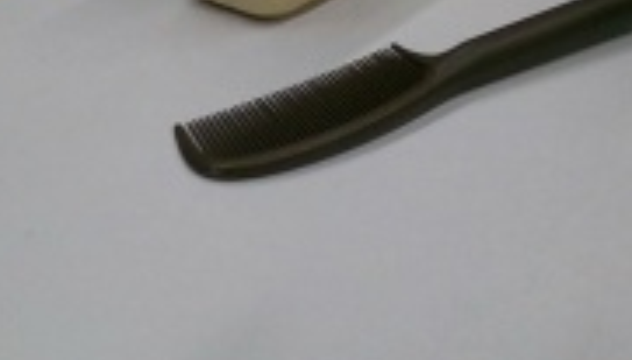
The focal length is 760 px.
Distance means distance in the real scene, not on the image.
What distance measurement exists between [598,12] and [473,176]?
0.11m

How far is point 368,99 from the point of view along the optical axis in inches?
11.97

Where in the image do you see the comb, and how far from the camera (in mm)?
(396, 82), 309 mm

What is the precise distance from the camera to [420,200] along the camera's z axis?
0.26 meters

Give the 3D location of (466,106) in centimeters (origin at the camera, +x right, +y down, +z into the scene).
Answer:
(5.9, -3.0, 30.5)

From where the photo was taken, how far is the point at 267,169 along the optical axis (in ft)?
0.93

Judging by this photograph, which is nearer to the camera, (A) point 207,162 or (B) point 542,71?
(A) point 207,162

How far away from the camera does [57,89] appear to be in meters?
0.35

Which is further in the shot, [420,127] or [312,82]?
[312,82]

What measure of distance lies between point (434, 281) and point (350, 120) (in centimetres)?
8.3

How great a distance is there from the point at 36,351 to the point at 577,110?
0.21 metres

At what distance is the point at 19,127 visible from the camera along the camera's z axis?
0.33 m

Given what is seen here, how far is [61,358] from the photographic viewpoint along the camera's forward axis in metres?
0.22

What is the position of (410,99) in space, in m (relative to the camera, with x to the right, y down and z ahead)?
(0.036, -0.032, 0.299)

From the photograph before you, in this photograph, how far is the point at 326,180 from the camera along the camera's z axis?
0.909 feet

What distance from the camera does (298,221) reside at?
260mm

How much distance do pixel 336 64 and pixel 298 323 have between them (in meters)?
0.15

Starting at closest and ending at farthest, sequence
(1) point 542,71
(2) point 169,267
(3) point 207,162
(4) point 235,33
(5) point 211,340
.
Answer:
(5) point 211,340
(2) point 169,267
(3) point 207,162
(1) point 542,71
(4) point 235,33
